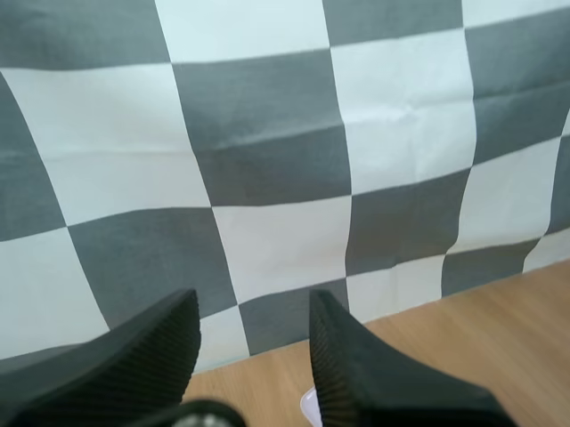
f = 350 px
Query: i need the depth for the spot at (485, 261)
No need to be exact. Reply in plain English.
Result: The z-distance from the camera to the spot at (485, 261) is 53 cm.
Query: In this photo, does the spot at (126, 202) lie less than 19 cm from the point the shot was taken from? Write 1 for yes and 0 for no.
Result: 0
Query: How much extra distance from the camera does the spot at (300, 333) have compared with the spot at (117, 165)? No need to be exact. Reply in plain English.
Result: The additional distance from the camera to the spot at (300, 333), beyond the spot at (117, 165), is 16 cm.
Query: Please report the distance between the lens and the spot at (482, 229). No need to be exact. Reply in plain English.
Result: The distance from the camera to the spot at (482, 229) is 48 cm.
